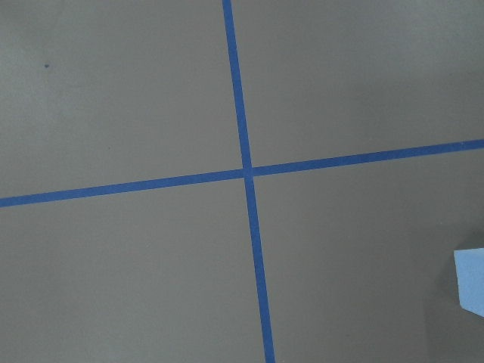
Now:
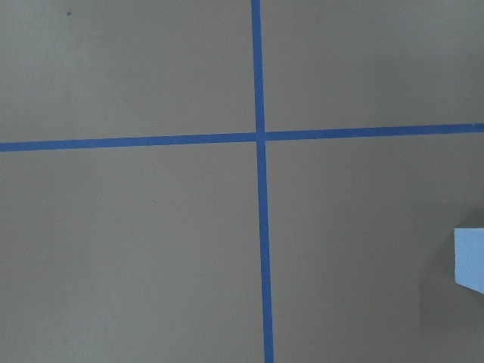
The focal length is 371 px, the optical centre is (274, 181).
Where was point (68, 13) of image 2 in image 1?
[46, 66]
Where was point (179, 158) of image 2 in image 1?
[167, 201]
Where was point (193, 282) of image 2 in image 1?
[190, 328]
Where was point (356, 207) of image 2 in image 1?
[351, 237]
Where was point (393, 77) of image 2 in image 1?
[377, 102]
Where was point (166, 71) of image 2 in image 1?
[148, 115]
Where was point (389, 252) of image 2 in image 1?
[389, 281]
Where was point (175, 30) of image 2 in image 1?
[153, 73]
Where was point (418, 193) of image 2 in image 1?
[413, 217]
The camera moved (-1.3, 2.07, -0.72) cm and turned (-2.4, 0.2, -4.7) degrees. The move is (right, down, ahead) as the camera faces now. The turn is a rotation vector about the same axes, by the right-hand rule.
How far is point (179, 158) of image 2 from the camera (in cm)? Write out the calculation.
Same point in image 1: (167, 201)
Lens distortion: small
Without the rotation = (167, 201) rotated by (2.4, -0.2, 4.7) degrees = (165, 177)
Disparity in y = 177 - 158 = 19 px
Pixels from centre = 177 - 181 = -4 px
Depth = (focal length · move down - pixels from centre · move ahead) / disparity = (371 · 2.07 - (-4) · (-0.72)) / 19 = (767.97 - 2.88) / 19 = 765.09 / 19 = 40.3 cm
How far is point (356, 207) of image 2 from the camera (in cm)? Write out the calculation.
Same point in image 1: (351, 237)
Lens distortion: small
Without the rotation = (351, 237) rotated by (2.4, -0.2, 4.7) degrees = (345, 227)
Disparity in y = 227 - 207 = 20 px
Pixels from centre = 227 - 181 = 46 px
Depth = (focal length · move down - pixels from centre · move ahead) / disparity = (371 · 2.07 - 46 · (-0.72)) / 20 = (767.97 - (-33.12)) / 20 = 801.09 / 20 = 40.1 cm
